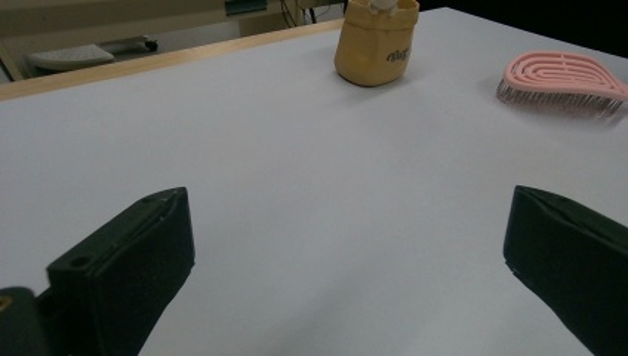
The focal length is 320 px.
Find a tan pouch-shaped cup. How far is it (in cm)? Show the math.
Position in the image: (378, 31)
Endpoints: (340, 32), (409, 48)
Size in pixels = sqrt((409 - 340)^2 + (48 - 32)^2) = 71 px
True size: about 7.5 cm
Distance from the camera = focal length * true size / size in pixels = 320 * 7.5 / 71 = 33.8 cm
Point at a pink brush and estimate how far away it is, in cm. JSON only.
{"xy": [554, 80], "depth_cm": 33.0}
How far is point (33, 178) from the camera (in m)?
0.220
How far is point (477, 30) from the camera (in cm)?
53.8
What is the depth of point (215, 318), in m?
0.155
